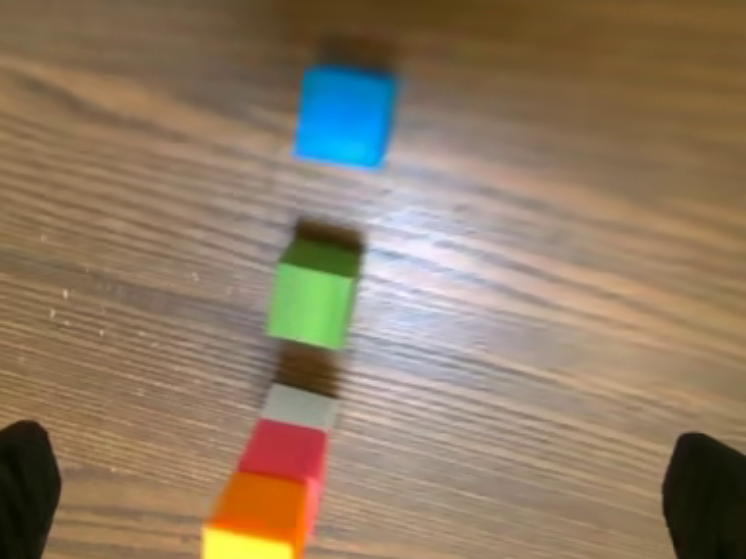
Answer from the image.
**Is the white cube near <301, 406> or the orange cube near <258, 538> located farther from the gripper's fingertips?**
The white cube.

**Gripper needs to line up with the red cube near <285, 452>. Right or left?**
Left.

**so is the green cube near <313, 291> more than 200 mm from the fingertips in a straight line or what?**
No.

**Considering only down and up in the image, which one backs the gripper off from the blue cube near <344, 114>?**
Down.

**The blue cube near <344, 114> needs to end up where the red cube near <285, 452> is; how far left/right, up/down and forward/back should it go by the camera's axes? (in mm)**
20 mm left, 106 mm down, 22 mm forward.

